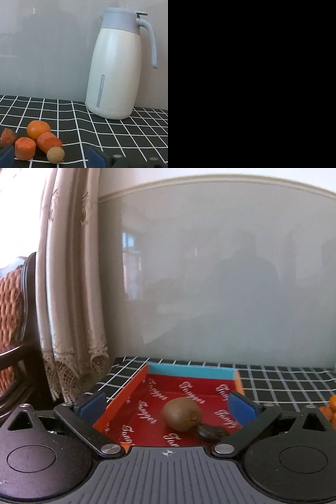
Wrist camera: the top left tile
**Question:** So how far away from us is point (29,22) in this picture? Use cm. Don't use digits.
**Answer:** forty-three centimetres

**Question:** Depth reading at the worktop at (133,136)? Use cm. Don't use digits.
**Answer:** thirty-two centimetres

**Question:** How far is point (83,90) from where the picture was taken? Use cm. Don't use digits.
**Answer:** forty-eight centimetres

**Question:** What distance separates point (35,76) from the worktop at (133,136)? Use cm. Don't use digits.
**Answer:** thirty-one centimetres

